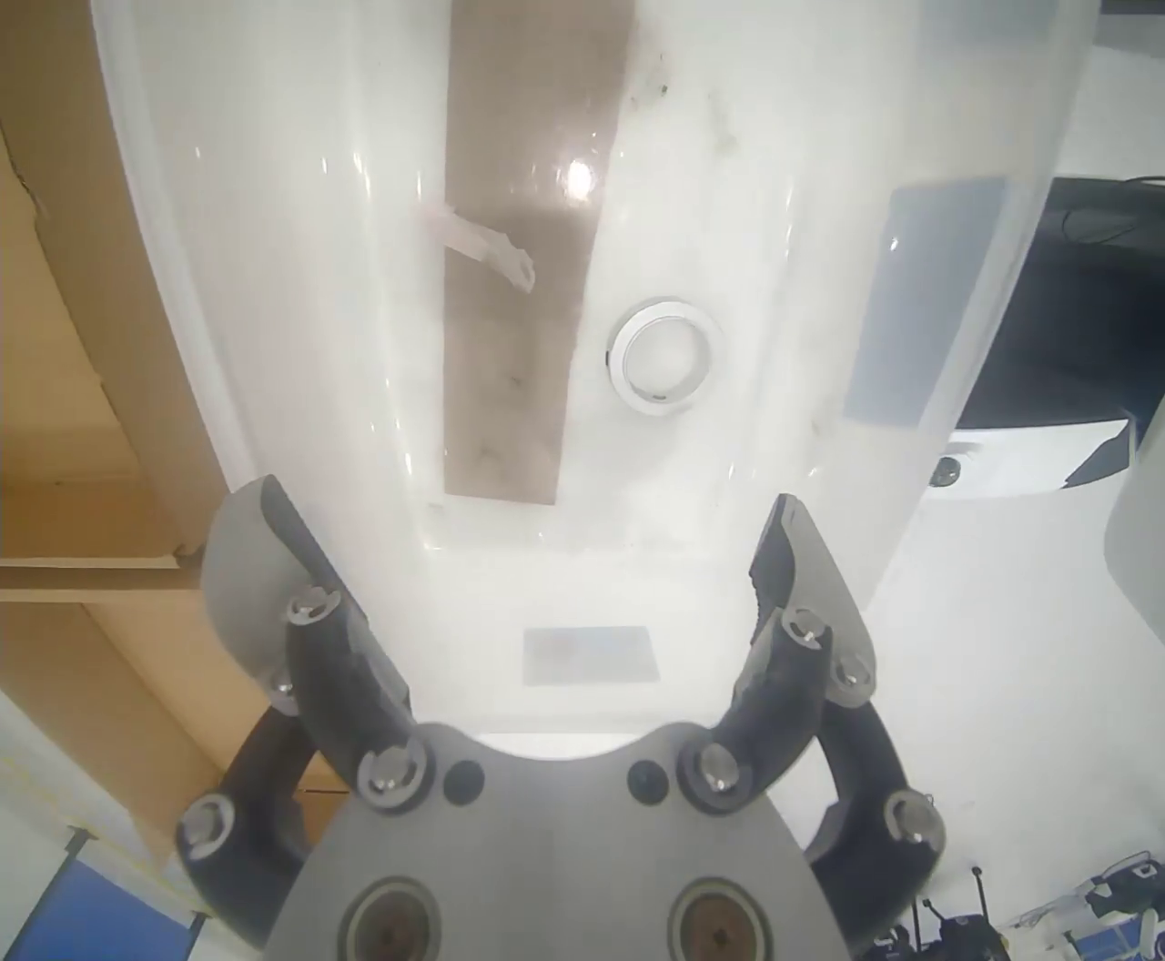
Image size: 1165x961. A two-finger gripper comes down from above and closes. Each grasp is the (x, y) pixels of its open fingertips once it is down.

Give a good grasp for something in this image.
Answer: [[598, 402], [734, 300]]

